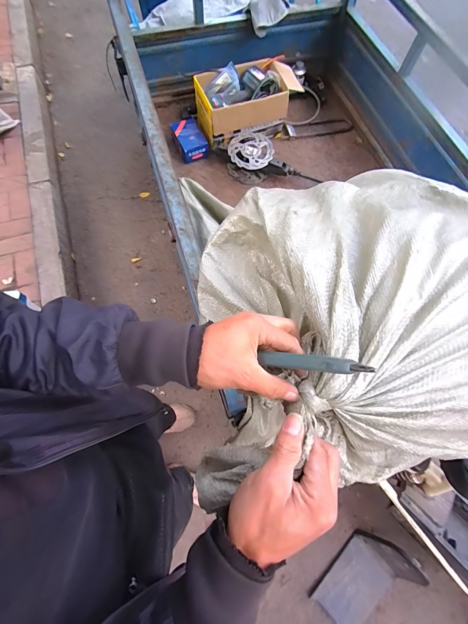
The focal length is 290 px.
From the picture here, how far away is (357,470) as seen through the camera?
0.342 metres

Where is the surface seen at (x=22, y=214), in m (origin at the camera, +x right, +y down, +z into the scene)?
(-1.066, -0.492, 1.479)

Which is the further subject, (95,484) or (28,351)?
(95,484)

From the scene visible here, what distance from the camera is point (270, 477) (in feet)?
0.806

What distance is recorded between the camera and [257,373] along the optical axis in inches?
11.01

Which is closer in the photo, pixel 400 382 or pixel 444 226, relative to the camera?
pixel 400 382

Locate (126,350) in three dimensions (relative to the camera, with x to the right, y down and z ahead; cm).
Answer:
(-10.4, 3.8, 28.4)

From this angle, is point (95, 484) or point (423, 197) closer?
point (95, 484)

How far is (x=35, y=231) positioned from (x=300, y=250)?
1.566 meters

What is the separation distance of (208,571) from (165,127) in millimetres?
1444

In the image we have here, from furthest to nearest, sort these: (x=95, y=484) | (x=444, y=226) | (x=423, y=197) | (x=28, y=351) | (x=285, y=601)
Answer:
(x=285, y=601) > (x=423, y=197) > (x=444, y=226) > (x=95, y=484) > (x=28, y=351)

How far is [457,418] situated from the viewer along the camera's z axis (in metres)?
0.322

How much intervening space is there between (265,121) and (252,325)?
1.164 metres

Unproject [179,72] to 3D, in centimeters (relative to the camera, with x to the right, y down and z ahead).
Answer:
(-22.8, -99.8, 122.3)

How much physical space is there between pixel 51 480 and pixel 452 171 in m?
1.262

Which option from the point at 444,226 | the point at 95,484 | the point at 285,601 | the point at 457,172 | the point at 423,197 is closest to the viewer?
the point at 95,484

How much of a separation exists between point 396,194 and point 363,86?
1041 mm

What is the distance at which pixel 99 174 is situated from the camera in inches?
70.50

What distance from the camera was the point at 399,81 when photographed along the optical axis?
1003mm

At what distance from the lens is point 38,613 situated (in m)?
0.215

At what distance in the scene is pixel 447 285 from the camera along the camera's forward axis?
0.334m

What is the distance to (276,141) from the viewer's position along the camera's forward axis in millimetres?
1245

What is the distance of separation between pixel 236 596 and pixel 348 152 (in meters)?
1.459
